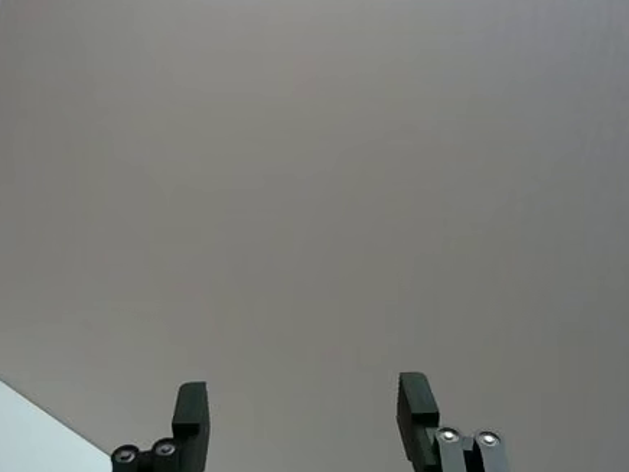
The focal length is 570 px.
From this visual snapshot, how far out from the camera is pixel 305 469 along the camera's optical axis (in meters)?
0.42

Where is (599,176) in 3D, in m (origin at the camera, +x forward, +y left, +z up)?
(0.343, -0.169, 0.035)

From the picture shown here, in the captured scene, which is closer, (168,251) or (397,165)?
(397,165)

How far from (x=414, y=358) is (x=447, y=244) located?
0.08 meters

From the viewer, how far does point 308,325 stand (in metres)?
0.43

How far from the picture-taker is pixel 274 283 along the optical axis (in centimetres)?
45.0

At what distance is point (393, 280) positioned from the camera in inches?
15.84

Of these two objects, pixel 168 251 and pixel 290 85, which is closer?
pixel 290 85

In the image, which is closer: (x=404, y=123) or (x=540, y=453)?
(x=540, y=453)

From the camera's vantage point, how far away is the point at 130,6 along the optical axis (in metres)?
0.57

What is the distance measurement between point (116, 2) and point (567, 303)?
51.7cm

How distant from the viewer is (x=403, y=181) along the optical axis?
40.7cm

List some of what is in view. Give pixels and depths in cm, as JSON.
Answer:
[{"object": "wall", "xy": [303, 420], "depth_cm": 42.5}]

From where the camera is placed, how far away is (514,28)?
378 millimetres

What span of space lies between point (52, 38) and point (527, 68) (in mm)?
522

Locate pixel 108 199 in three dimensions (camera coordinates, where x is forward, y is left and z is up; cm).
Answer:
(55.3, 20.4, 3.6)

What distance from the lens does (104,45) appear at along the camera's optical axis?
58.3 cm

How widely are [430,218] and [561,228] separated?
8.3cm
